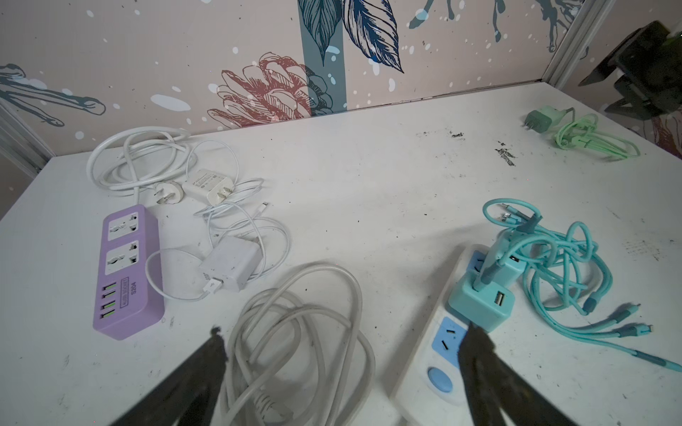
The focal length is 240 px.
- What's the camera depth reading for the spot at pixel (292, 354)? Reply in plain English.
- The z-distance from the camera to the spot at pixel (292, 354) is 225mm.
- For the purple power strip at (125, 272) and the white power strip at (439, 354), whose distance to the camera is larger? Reply in plain English.
- Out of the purple power strip at (125, 272) and the white power strip at (439, 354), the one further from the camera is the purple power strip.
- Estimate depth: the spot at pixel (344, 70). Reply in plain English.
- The distance between the camera and the spot at pixel (344, 70) comes out to 526mm.
